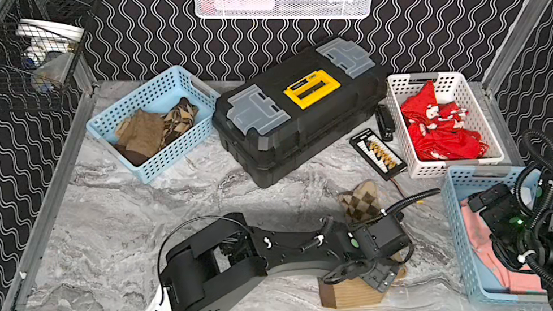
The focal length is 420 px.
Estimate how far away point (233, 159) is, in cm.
105.7
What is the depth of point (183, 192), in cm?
100.3
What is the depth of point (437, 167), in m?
0.99
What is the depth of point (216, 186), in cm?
101.5
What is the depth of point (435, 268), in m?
0.89
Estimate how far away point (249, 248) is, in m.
0.53
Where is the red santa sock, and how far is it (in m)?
(423, 119), 1.034 m
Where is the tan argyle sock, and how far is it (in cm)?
(181, 117), 106.4 cm
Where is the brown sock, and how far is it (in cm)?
(138, 135), 100.5 cm
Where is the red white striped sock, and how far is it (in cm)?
(440, 143), 100.1 cm
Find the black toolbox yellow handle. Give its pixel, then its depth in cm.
(257, 121), 90.9 cm
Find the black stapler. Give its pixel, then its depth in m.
(384, 121), 1.102 m
